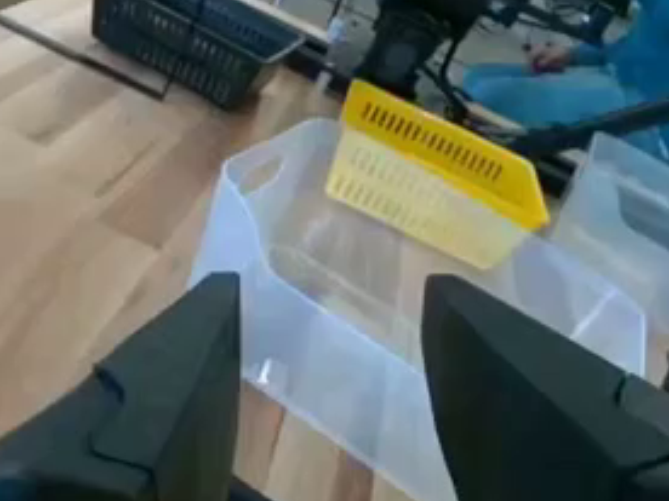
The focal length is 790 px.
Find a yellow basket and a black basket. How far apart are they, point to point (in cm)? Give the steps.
Yellow basket: at (396, 170), depth ~ 52.6 cm
Black basket: at (224, 52), depth ~ 59.3 cm
Difference across the image ~ 15.0 cm
Depth difference = 59.3 - 52.6 = 6.7 cm
Distance = sqrt(difference across the image**2 + depth difference**2) = sqrt(15.0**2 + 6.7**2) = 16.4 cm
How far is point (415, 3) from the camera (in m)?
0.726
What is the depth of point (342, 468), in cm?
33.6
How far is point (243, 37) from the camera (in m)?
0.735
